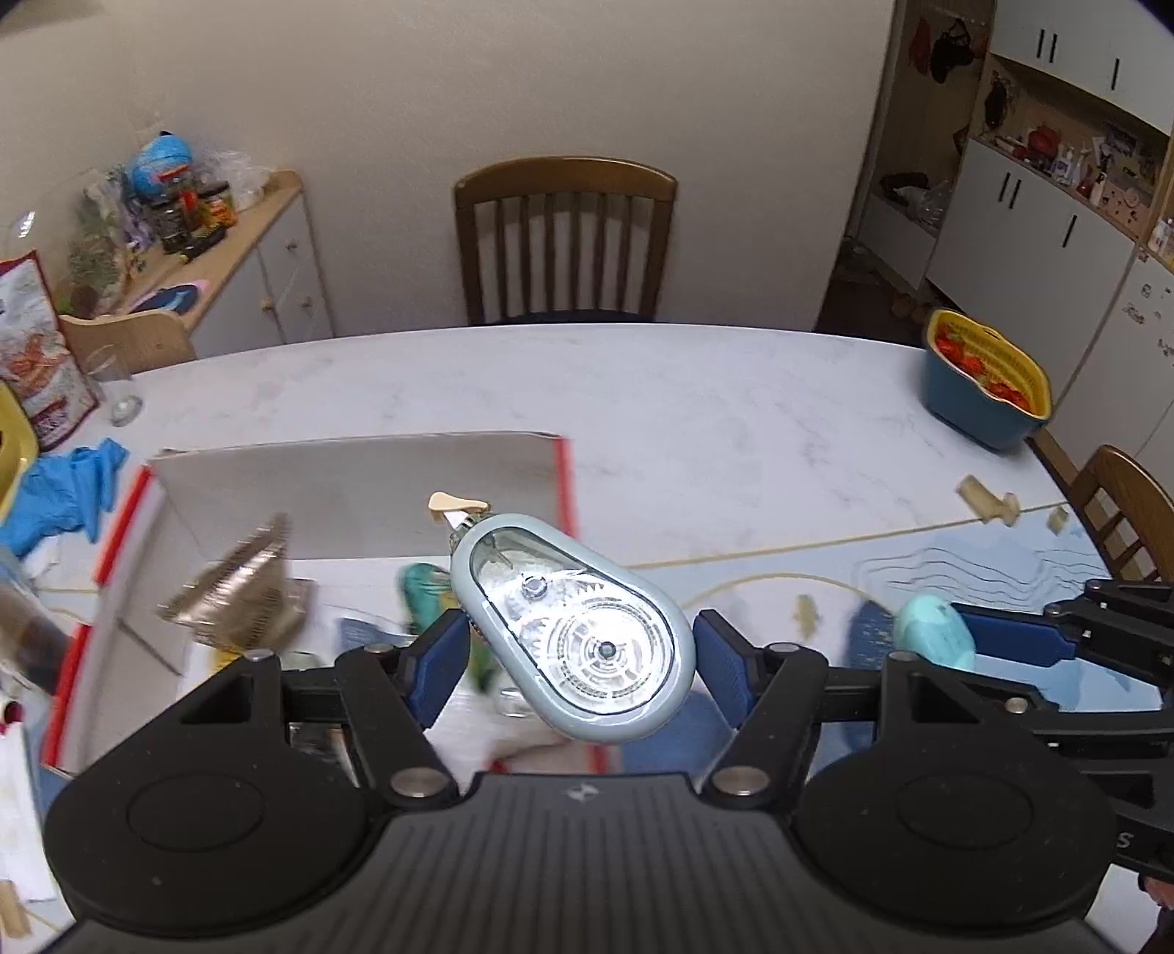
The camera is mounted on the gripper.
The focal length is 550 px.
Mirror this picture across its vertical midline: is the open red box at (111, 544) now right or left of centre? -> Right.
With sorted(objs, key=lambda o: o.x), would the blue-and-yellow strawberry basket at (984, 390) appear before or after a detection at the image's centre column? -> After.
